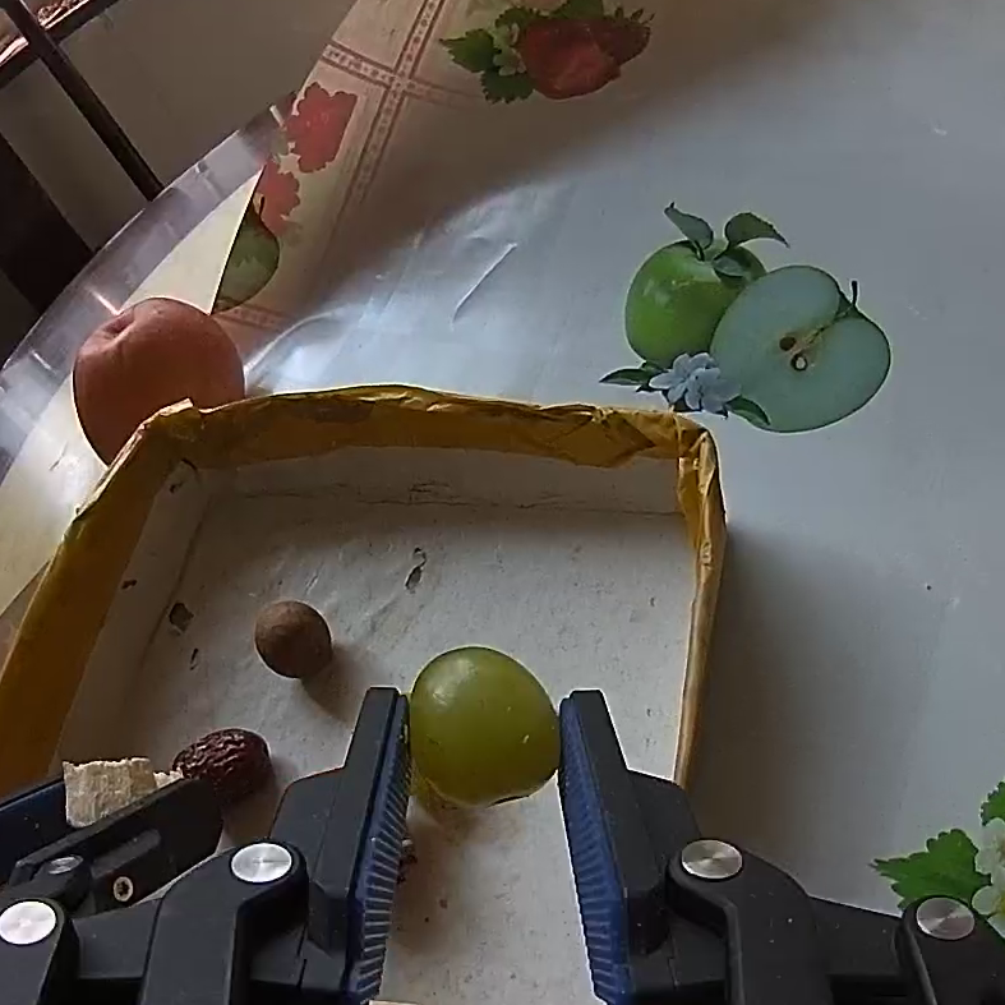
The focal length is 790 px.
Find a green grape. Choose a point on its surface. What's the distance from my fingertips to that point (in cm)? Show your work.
Where the fingertips would meet: at (484, 725), depth ≈ 12.9 cm
Green grape: at (484, 727), depth ≈ 11.4 cm
Ahead = object depth − fingertip depth = 11.4 − 12.9 = -1.5 cm
Right of the fingertips ≈ 0.0 cm
Down from the fingertips ≈ -0.4 cm
Total distance = √(ahead² + right² + down²) = √((-1.5)² + 0.0² + (-0.4)²) = 1.6 cm
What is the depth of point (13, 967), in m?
0.056
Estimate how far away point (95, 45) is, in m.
0.908
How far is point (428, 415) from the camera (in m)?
0.223
